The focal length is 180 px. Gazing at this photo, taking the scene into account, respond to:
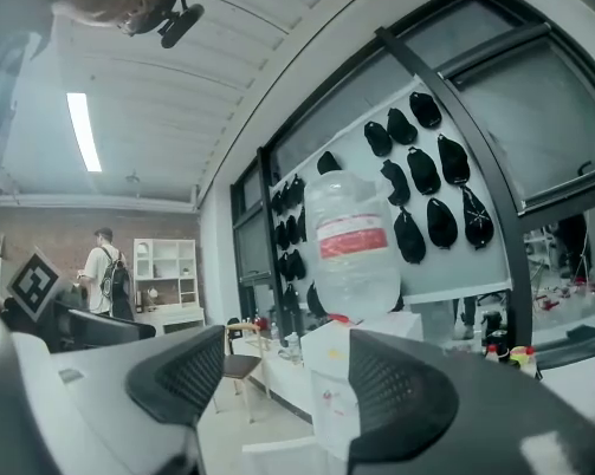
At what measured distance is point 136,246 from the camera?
2.20m

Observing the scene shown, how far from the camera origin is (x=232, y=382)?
1.48 m

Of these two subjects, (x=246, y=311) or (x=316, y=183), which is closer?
(x=316, y=183)

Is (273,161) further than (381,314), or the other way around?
(273,161)

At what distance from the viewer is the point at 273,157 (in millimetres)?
1975

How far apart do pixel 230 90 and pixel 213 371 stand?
213.9cm

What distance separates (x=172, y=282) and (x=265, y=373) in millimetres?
2249

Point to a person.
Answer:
(103, 269)

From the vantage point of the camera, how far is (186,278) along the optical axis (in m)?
2.64

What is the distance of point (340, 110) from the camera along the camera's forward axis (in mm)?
1273

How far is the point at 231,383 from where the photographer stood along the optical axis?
1.46 m

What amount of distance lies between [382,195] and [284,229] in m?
1.27

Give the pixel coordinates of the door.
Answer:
(285, 466)

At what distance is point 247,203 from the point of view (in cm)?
248.3

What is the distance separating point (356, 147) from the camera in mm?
1127

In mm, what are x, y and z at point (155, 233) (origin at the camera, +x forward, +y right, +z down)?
(2629, -2490, -84)

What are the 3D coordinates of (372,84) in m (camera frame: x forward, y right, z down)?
(1.045, 0.562, -1.133)

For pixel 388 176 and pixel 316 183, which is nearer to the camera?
pixel 316 183

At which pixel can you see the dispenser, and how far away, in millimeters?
[332, 399], 432 millimeters

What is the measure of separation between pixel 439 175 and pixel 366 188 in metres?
0.63
